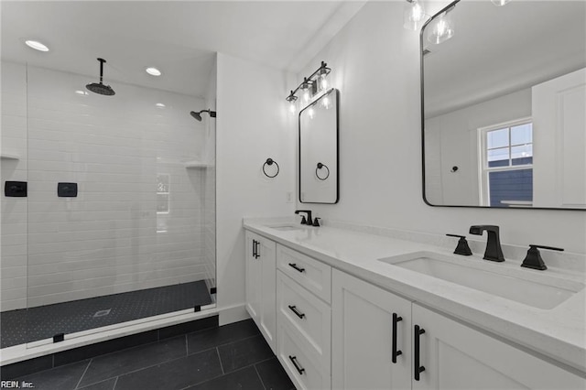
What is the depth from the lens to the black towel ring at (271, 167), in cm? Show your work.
Edges: (270, 158), (270, 178)
True size across the line of sight ~ 20.7 cm
Apparent size = 178 - 158 = 20 px
Focal length ~ 230 px
Depth = focal length * true size / apparent size = 230 * 20.7 / 20 = 238.1 cm
